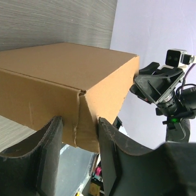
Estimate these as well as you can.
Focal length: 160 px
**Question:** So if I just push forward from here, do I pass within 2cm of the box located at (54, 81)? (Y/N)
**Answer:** N

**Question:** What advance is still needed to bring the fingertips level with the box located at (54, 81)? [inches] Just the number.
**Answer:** 0.7

